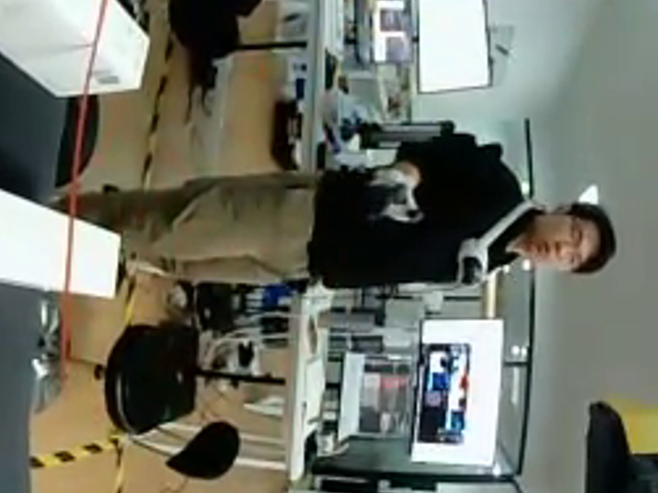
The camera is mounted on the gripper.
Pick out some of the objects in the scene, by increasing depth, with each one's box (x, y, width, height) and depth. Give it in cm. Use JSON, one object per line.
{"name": "black office chair", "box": [102, 323, 165, 157], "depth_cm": 148.4}
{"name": "white desk", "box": [246, 286, 87, 199], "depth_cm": 177.5}
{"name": "computer monitor", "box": [412, 320, 91, 147], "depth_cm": 204.3}

